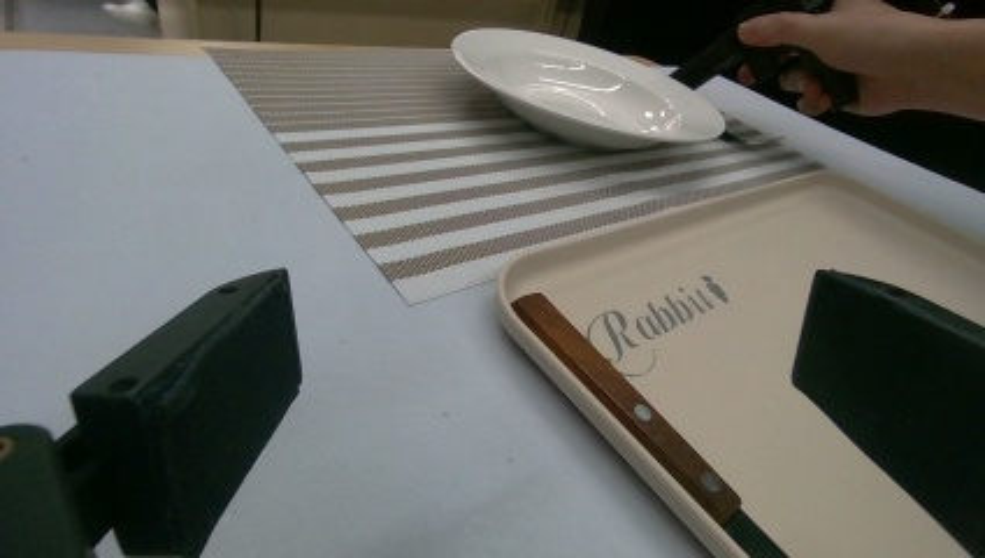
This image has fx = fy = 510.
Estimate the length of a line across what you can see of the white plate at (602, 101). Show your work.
True size ≈ 18.9 cm
Edges: (454, 52), (712, 138)
Apparent size = √((712 − 454)² + (138 − 52)²) = 272 px
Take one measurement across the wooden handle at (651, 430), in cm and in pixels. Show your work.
True size ≈ 9.6 cm
Edges: (523, 298), (733, 514)
Apparent size = √((733 − 523)² + (514 − 298)²) = 301 px
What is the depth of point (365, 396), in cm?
16.2
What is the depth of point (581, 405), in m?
0.16
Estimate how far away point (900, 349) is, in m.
0.08
